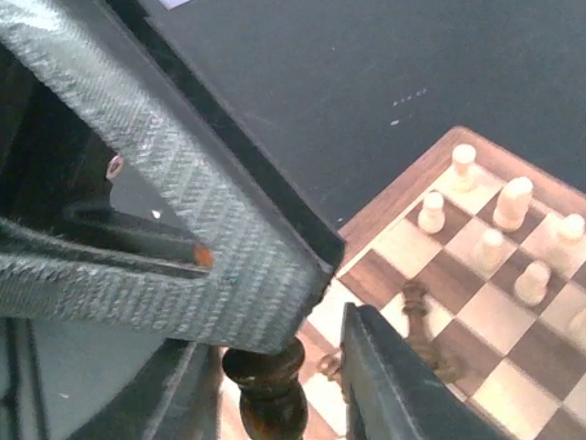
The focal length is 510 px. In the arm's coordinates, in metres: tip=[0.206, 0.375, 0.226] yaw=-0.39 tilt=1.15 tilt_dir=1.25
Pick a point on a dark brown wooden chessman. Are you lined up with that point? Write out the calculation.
Dark brown wooden chessman: at (274, 401)
Going straight down, the gripper lands at: (281, 333)
Offset right in the image ≈ -0.003 m
Offset up in the image ≈ -0.012 m
Image right, in the arm's axes = (cos(yaw), sin(yaw)) = (cos(-0.39), sin(-0.39)) = (0.925, -0.380)
Image up, in the arm's axes = (-sin(yaw), cos(yaw)) = (0.380, 0.925)
Move = offset right × image right + offset up × image up = -0.003 × (0.925, -0.380) + (-0.012) × (0.380, 0.925) = (-0.007, -0.010) m
Target = tip + move = (0.206, 0.375) + (-0.007, -0.010) = (0.199, 0.365) m
Distance to move = √((-0.007)² + (-0.010)²) = 0.012 m
Lined up (within 0.02 m)? 0.012 < 0.02, so yes
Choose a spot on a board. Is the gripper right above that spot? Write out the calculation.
Board: at (558, 395)
Going straight down, the gripper lands at: (281, 333)
Offset right in the image ≈ 0.106 m
Offset up in the image ≈ 0.032 m, after correcting for the viewing angle (in raw pixels, the point is below the landing spot)
Image right, in the arm's axes = (cos(yaw), sin(yaw)) = (cos(-0.39), sin(-0.39)) = (0.925, -0.380)
Image up, in the arm's axes = (-sin(yaw), cos(yaw)) = (0.380, 0.925)
Move = offset right × image right + offset up × image up = 0.106 × (0.925, -0.380) + 0.032 × (0.380, 0.925) = (0.110, -0.011) m
Target = tip + move = (0.206, 0.375) + (0.110, -0.011) = (0.316, 0.364) m
Distance to move = √(0.110² + (-0.011)²) = 0.111 m
Lined up (within 0.02 m)? 0.111 ≥ 0.02, so no
